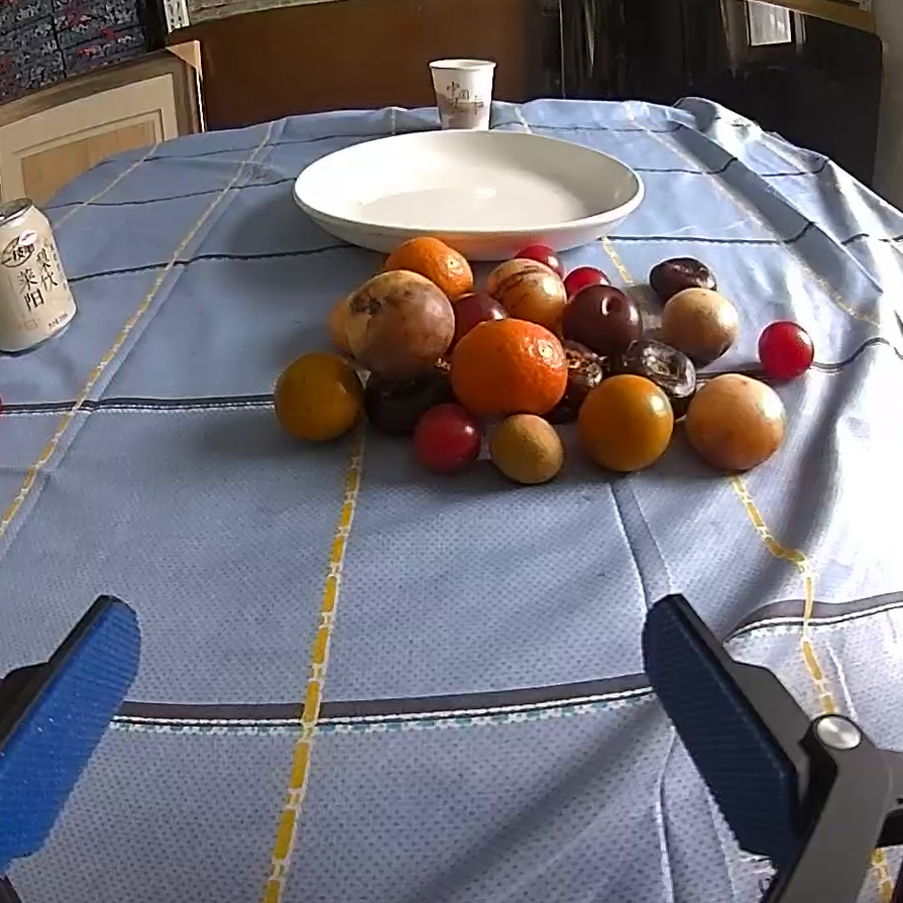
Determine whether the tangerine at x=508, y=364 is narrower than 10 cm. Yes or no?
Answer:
Yes
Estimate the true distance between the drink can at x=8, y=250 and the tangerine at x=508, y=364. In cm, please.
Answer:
30.1
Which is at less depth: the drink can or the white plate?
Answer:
drink can
